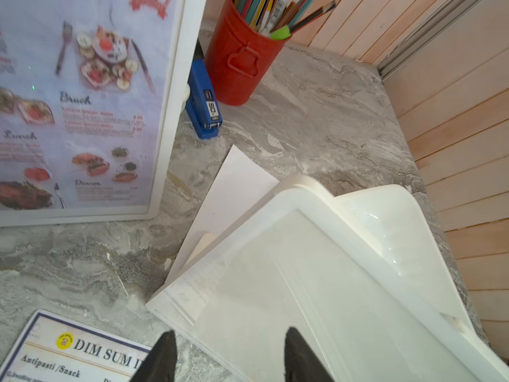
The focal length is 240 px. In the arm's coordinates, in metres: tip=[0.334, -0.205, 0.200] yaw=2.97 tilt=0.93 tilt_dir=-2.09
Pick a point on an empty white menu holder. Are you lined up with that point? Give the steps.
Empty white menu holder: at (320, 298)
Where the gripper would land, going straight down: (160, 319)
Offset right in the image ≈ 0.061 m
Offset up in the image ≈ 0.015 m
Image right, in the arm's axes = (cos(yaw), sin(yaw)) = (cos(2.97), sin(2.97)) = (-0.985, 0.171)
Image up, in the arm's axes = (-sin(yaw), cos(yaw)) = (-0.171, -0.985)
Move = offset right × image right + offset up × image up = 0.061 × (-0.985, 0.171) + 0.015 × (-0.171, -0.985) = (-0.063, -0.004) m
Goal = tip + move = (0.334, -0.205) + (-0.063, -0.004) = (0.271, -0.209) m
Distance to move = √((-0.063)² + (-0.004)²) = 0.063 m
Lined up (within 0.02 m)? 0.063 ≥ 0.02, so no
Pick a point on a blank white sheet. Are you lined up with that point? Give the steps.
Blank white sheet: at (227, 195)
Where the gripper would land, going straight down: (160, 319)
Offset right in the image ≈ 0.076 m
Offset up in the image ≈ 0.142 m
Image right, in the arm's axes = (cos(yaw), sin(yaw)) = (cos(2.97), sin(2.97)) = (-0.985, 0.171)
Image up, in the arm's axes = (-sin(yaw), cos(yaw)) = (-0.171, -0.985)
Move = offset right × image right + offset up × image up = 0.076 × (-0.985, 0.171) + 0.142 × (-0.171, -0.985) = (-0.099, -0.127) m
Goal = tip + move = (0.334, -0.205) + (-0.099, -0.127) = (0.235, -0.332) m
Distance to move = √((-0.099)² + (-0.127)²) = 0.161 m
Lined up (within 0.02 m)? 0.161 ≥ 0.02, so no
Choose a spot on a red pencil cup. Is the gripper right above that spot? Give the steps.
Red pencil cup: at (242, 58)
Where the gripper would land, going straight down: (160, 319)
Offset right in the image ≈ 0.061 m
Offset up in the image ≈ 0.285 m
Image right, in the arm's axes = (cos(yaw), sin(yaw)) = (cos(2.97), sin(2.97)) = (-0.985, 0.171)
Image up, in the arm's axes = (-sin(yaw), cos(yaw)) = (-0.171, -0.985)
Move = offset right × image right + offset up × image up = 0.061 × (-0.985, 0.171) + 0.285 × (-0.171, -0.985) = (-0.109, -0.270) m
Goal = tip + move = (0.334, -0.205) + (-0.109, -0.270) = (0.225, -0.475) m
Distance to move = √((-0.109)² + (-0.270)²) = 0.291 m
Lined up (within 0.02 m)? 0.291 ≥ 0.02, so no
